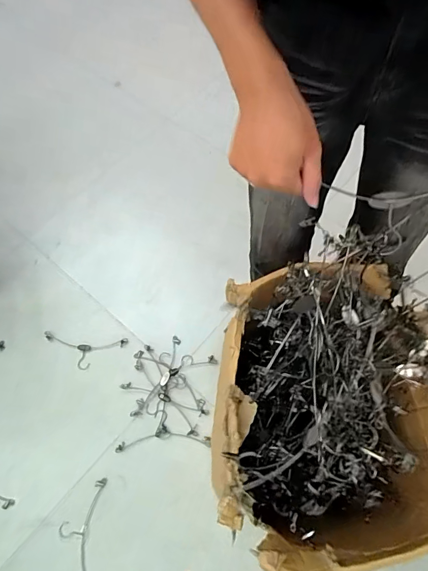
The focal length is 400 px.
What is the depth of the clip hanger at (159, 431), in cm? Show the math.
Opposite edges: (115, 446), (210, 440)
Actual size: about 28.3 cm
Size in the image = sqrt((210 - 115)^2 + (446 - 440)^2) = 95 px
Distance = focal length * actual size / size in the image = 400 * 28.3 / 95 = 119.2 cm
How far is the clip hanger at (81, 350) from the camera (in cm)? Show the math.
Opposite edges: (43, 335), (128, 342)
Actual size: about 27.8 cm
Size in the image = sqrt((128 - 43)^2 + (342 - 335)^2) = 85 px
Distance = focal length * actual size / size in the image = 400 * 27.8 / 85 = 130.8 cm
